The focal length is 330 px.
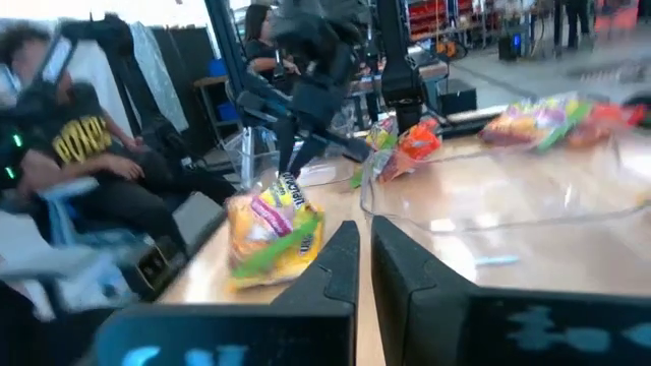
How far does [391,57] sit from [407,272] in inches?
25.76

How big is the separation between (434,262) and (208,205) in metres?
0.633

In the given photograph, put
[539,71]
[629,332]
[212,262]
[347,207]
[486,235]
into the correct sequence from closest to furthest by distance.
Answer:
[629,332]
[486,235]
[212,262]
[347,207]
[539,71]

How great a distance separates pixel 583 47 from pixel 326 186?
555.3 centimetres

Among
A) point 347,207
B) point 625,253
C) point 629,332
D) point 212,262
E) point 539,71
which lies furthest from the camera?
point 539,71

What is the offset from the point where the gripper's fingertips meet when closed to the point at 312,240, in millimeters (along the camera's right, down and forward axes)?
(-24, 48, 280)

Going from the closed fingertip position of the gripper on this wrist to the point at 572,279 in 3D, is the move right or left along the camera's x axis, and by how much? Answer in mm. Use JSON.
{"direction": "right", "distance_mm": 212}

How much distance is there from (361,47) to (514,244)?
30.3 centimetres

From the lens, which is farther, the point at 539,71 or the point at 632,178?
the point at 539,71

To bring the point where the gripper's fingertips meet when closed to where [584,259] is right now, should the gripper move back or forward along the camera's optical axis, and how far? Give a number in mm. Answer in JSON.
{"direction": "forward", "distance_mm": 202}

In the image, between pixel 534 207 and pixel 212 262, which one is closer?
pixel 534 207

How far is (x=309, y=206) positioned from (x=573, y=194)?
1.099ft

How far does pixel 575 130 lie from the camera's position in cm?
54.4

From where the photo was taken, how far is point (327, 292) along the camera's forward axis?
61 mm

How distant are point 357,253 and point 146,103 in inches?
33.87

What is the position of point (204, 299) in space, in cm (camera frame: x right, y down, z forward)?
(-14.1, 13.7, 39.0)

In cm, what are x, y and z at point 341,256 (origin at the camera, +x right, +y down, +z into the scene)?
(0.4, 1.7, 7.8)

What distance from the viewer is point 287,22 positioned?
37.8 centimetres

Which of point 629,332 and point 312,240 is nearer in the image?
point 629,332

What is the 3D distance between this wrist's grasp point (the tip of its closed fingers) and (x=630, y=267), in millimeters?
320

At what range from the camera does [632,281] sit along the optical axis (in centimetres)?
27.6

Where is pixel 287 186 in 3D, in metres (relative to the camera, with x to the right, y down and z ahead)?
(-0.046, 0.003, 0.411)

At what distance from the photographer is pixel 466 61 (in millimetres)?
5335

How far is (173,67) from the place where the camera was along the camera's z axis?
3.752 m

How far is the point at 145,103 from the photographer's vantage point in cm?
79.1

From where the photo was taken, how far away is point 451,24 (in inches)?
185.67

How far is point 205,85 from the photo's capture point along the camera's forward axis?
4.007 meters
